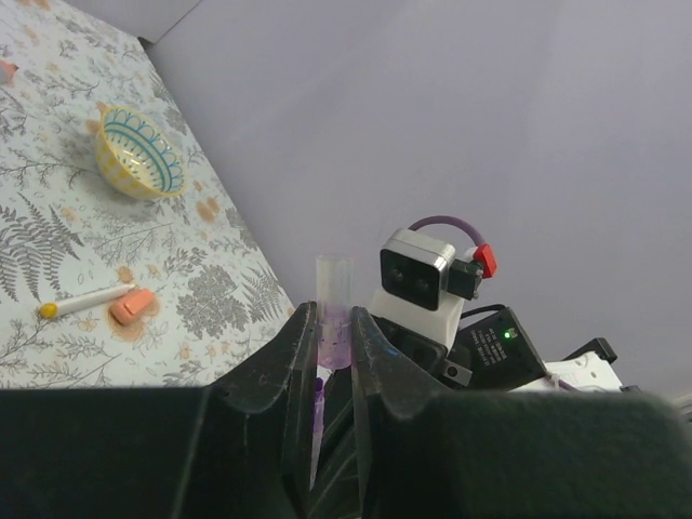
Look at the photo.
Does the white pen at (88, 302) sit beyond the 30 inches mark from the camera?
No.
Does the orange cap at (131, 308) sit beyond the 10 inches mark from the camera?
Yes.
Does the small patterned bowl at (135, 155) sit beyond the 9.6 inches mark from the camera?
Yes.
Does point (440, 16) sit beyond the 10 inches mark from the camera?
Yes.
Does point (478, 302) sit beyond the 40 inches mark from the camera?
No.
Does point (404, 237) sit beyond the 5 inches mark from the camera?
Yes.
